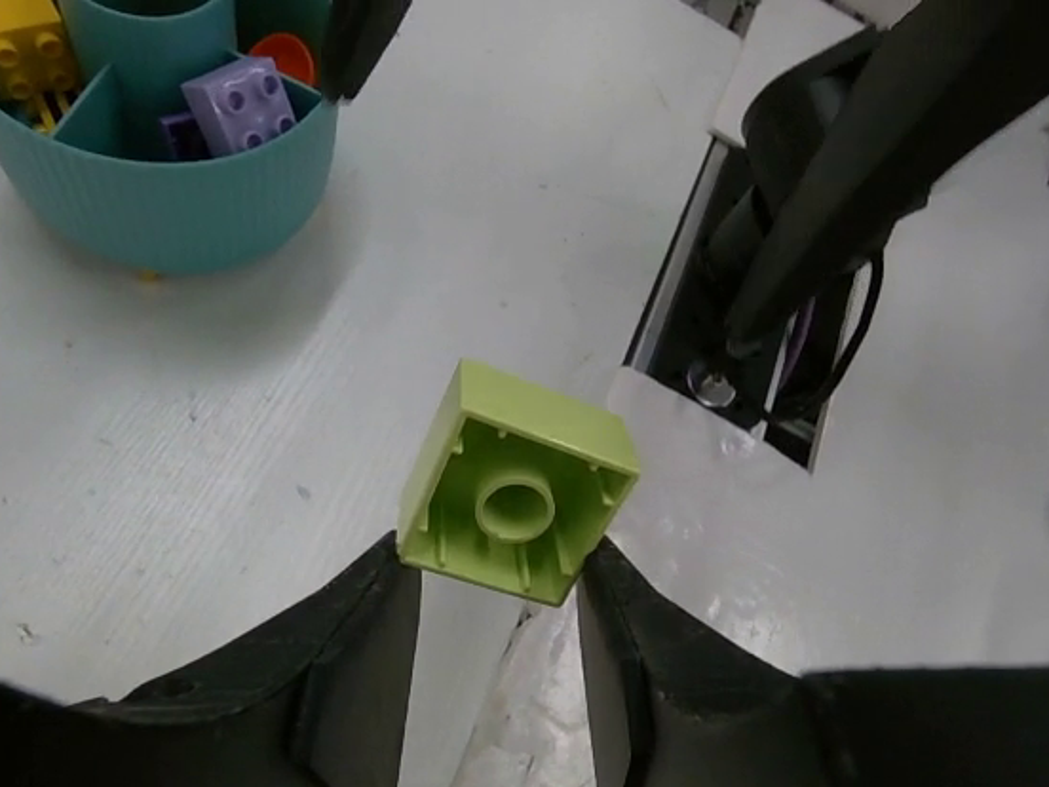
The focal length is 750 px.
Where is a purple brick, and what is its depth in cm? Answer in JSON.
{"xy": [234, 99], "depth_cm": 28.3}
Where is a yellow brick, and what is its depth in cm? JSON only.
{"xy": [16, 42], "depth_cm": 28.4}
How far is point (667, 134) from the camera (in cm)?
49.6
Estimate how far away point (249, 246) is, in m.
0.342
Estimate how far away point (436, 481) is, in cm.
12.2
